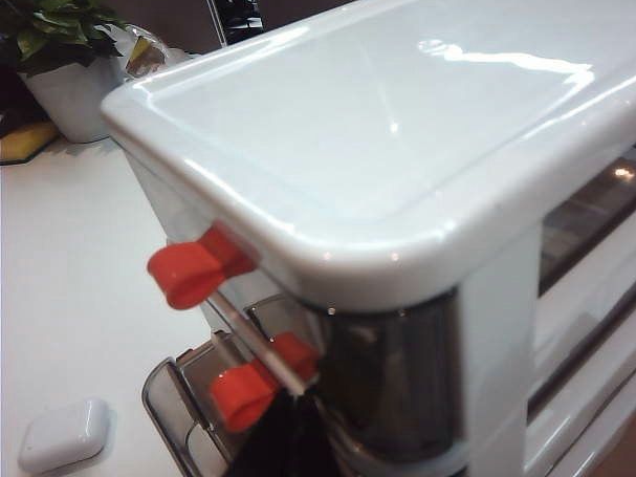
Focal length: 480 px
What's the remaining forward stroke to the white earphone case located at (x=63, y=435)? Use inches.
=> Something like 5.3 inches.
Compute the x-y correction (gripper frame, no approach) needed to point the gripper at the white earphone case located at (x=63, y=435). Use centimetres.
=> You'd move 18.2 centimetres left and 21.0 centimetres down.
